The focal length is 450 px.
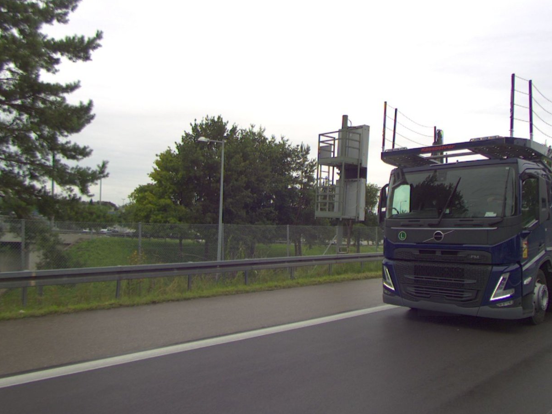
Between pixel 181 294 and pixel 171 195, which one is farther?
pixel 171 195

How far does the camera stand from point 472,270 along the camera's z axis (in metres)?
7.49

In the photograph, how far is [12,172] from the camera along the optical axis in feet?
44.3

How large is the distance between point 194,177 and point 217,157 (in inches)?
117

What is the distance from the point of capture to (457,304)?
25.0ft

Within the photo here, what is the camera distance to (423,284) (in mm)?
8192

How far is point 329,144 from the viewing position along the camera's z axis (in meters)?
18.0

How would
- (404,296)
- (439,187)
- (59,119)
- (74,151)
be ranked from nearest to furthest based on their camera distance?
1. (404,296)
2. (439,187)
3. (59,119)
4. (74,151)

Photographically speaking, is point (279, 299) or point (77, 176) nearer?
point (279, 299)

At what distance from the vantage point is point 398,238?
852 cm

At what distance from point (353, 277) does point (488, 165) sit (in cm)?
813

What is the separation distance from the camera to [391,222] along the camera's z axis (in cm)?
887

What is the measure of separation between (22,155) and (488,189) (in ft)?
40.5

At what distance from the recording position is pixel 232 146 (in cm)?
3912

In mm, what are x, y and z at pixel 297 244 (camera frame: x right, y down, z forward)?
(2303, 3940, 49883)

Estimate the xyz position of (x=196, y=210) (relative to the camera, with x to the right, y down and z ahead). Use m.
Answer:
(-6.55, 0.27, 37.03)

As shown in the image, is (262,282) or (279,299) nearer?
(279,299)

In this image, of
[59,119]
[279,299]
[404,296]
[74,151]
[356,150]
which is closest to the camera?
[404,296]

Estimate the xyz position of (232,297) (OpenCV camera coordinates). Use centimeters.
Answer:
(-101, 202, 1033)

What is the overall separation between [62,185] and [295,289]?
8.09m

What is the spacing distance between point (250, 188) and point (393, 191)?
31.9 m

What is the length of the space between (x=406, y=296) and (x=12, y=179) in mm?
12611

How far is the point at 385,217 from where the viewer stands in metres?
9.09
